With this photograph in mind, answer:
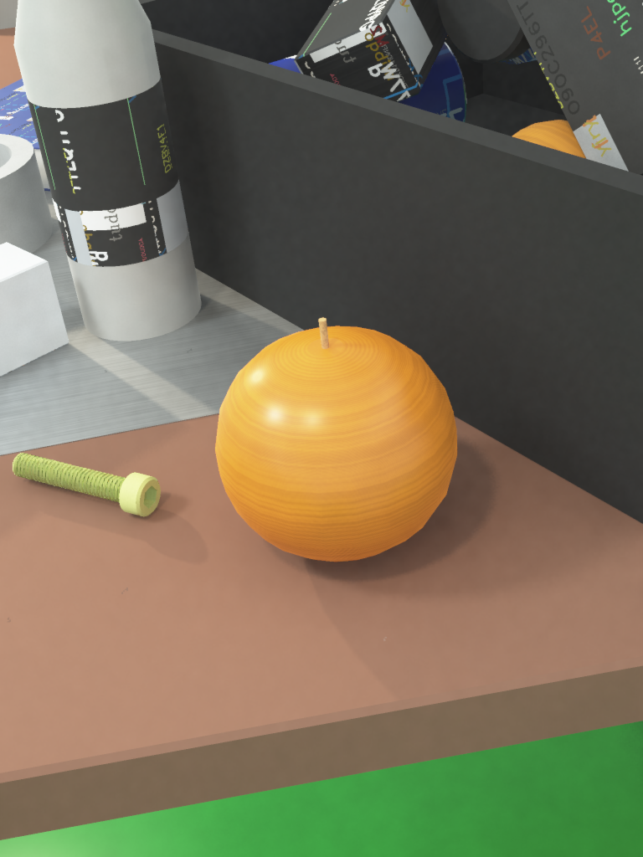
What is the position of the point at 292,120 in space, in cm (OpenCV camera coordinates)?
(-1.2, -12.9, 45.9)

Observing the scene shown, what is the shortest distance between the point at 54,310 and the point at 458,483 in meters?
0.223

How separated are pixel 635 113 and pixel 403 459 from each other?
0.182 m

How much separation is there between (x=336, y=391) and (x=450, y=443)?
4.5 centimetres

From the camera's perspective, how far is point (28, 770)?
0.324m

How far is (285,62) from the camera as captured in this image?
0.555 m

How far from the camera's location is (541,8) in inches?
17.35

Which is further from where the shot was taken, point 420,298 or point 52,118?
point 52,118

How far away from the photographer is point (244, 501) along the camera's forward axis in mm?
360

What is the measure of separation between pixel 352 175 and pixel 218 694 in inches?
8.42

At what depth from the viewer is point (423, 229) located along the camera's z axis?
418mm

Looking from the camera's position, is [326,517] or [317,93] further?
[317,93]

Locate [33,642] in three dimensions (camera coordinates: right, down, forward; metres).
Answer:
(-0.096, 0.072, 0.368)

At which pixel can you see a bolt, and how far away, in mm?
(121, 490), 412 mm

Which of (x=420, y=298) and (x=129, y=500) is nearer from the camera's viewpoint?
(x=129, y=500)

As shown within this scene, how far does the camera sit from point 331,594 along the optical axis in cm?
37.3

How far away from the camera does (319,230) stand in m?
0.478

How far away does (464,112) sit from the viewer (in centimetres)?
59.3
